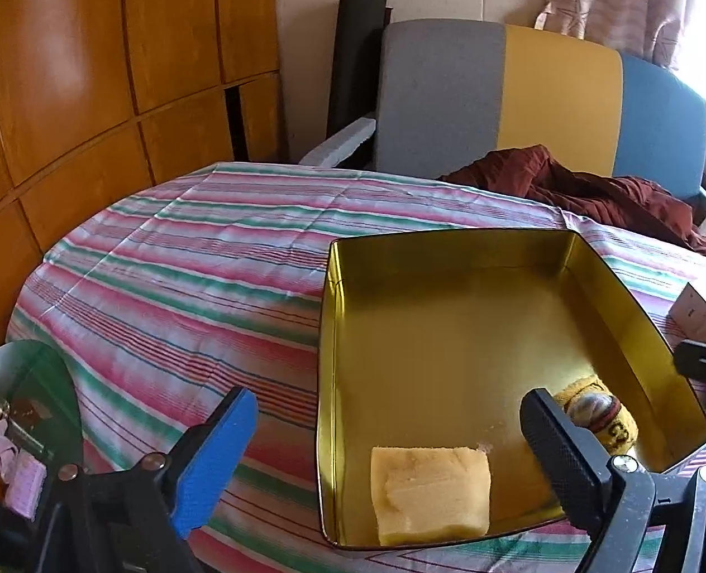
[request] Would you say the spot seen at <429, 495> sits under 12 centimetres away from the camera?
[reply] No
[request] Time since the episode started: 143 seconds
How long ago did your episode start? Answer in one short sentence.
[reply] The episode started 143 seconds ago.
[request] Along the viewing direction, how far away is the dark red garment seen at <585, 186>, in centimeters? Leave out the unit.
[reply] 55.0
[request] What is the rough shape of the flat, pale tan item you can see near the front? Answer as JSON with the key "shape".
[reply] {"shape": "rectangular"}
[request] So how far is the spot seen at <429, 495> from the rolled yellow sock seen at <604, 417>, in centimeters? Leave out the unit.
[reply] 11.6
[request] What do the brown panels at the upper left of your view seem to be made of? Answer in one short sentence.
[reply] They seem to be made of wood.
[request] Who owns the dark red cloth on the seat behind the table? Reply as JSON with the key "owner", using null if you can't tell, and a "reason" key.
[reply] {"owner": null, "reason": "I can't tell who owns the cloth from a photo."}
